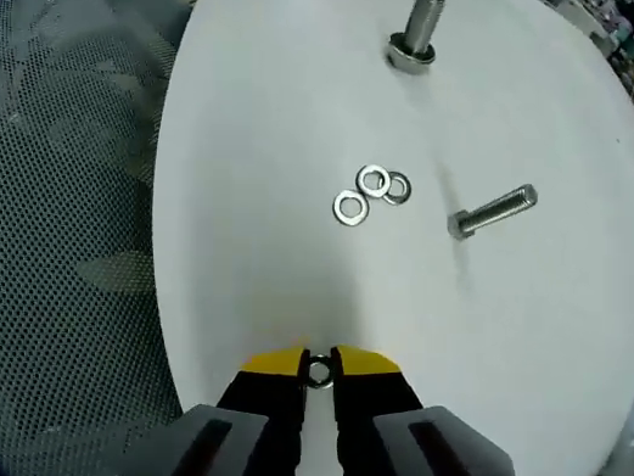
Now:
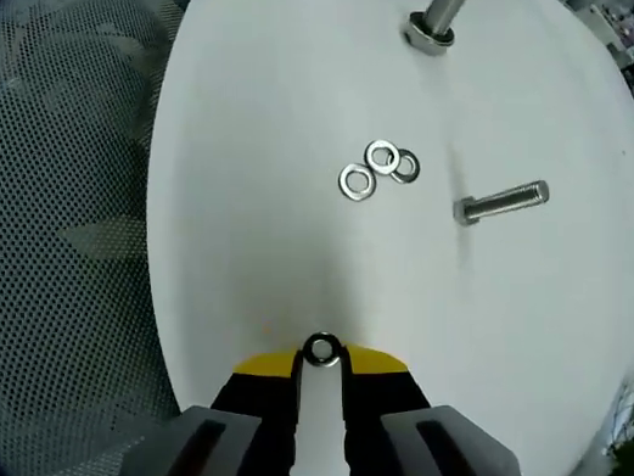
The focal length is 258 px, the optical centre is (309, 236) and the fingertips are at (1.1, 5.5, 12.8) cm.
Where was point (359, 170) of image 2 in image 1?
[352, 195]
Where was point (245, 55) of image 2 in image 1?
[237, 90]
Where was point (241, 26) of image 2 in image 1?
[232, 61]
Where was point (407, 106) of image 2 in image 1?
[394, 128]
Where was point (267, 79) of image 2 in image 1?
[259, 113]
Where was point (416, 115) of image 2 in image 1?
[404, 135]
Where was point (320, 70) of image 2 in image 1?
[308, 100]
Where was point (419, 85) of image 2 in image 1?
[404, 106]
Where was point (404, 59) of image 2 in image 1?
[388, 80]
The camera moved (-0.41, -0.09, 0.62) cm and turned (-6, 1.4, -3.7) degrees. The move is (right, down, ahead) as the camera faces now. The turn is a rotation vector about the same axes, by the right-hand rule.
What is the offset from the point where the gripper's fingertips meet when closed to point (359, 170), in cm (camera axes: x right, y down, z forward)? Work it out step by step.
Same point in image 1: (352, 195)
Lens distortion: small
Corrected for the turn = (352, 195) rotated by (6, -1.4, 3.7) degrees = (350, 170)
Parallax in x = 350 - 359 = -9 px, too small to triangulate
Depth by eye ~ 13.0 cm
Right of the camera ~ 2.6 cm
Down from the camera ~ -3.5 cm
From the fingertips = (right, down, depth) - fingertips = (2.6, -3.5, 13.0) - (1.1, 5.5, 12.8) = (1.5, -9.0, 0.2) cm
Between the fingers? no
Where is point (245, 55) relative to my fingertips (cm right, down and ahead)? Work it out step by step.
Same point in image 1: (237, 90)
Lens distortion: too large to triangulate
Depth by eye ~ 13.4 cm
Right of the camera ~ -4.2 cm
Down from the camera ~ -11.8 cm
From the fingertips = (right, down, depth) - fingertips = (-4.2, -11.8, 13.4) - (1.1, 5.5, 12.8) = (-5.3, -17.3, 0.6) cm
Between the fingers? no
